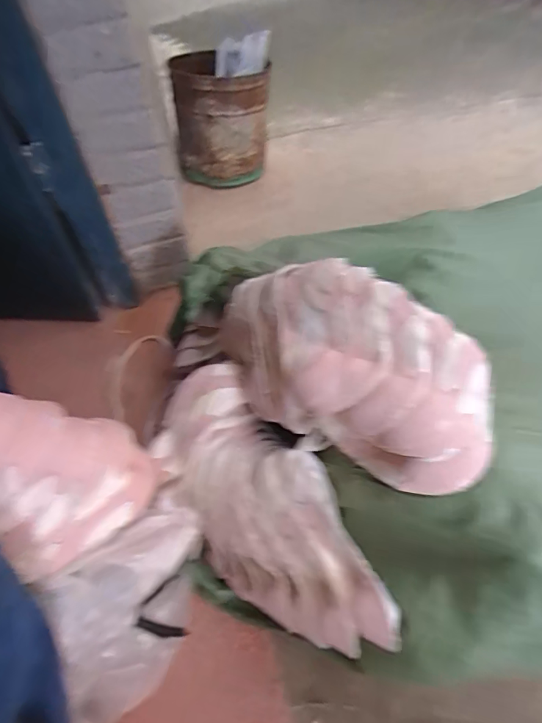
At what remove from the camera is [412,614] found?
0.464 meters

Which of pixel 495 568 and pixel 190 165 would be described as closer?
pixel 495 568

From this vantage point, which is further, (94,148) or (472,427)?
(94,148)

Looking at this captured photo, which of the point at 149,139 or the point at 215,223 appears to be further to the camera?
the point at 215,223

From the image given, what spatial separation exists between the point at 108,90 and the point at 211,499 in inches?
25.68

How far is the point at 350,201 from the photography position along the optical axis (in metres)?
1.297

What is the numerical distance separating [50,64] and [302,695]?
0.947m

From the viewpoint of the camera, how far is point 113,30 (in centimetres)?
62.5

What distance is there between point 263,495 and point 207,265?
1.236 feet

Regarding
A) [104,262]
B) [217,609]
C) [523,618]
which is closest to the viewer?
[523,618]

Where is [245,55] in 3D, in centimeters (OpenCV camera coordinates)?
(-7.3, -85.6, 122.0)

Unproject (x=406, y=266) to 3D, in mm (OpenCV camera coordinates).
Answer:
(206, -147, 692)

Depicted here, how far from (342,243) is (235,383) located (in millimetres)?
325

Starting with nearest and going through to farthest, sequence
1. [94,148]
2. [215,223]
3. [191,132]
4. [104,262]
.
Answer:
[94,148], [104,262], [191,132], [215,223]

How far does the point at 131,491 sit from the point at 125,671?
0.244 metres

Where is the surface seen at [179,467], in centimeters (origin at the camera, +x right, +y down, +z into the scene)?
(-11.0, 12.5, 53.7)

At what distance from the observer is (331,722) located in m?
0.560

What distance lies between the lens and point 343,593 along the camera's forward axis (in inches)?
16.69

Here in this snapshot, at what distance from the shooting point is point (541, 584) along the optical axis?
1.373ft

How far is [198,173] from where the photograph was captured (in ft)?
4.359

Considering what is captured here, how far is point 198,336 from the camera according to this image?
2.574ft

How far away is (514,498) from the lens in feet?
1.420

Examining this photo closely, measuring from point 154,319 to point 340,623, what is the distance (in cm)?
69.7
